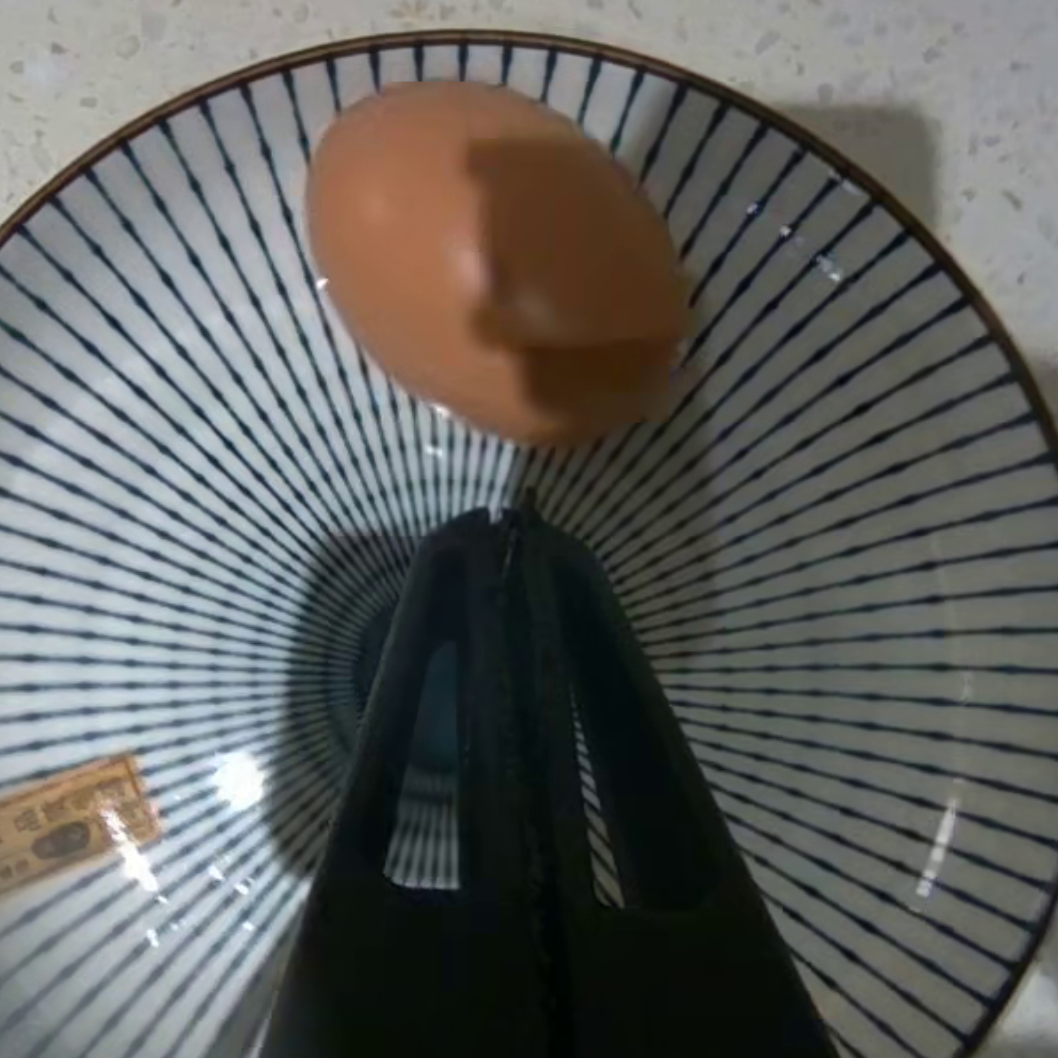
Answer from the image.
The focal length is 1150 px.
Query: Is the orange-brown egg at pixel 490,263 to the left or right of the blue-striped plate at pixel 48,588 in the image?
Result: Right.
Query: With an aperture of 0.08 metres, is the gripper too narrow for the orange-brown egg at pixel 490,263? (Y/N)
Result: N.
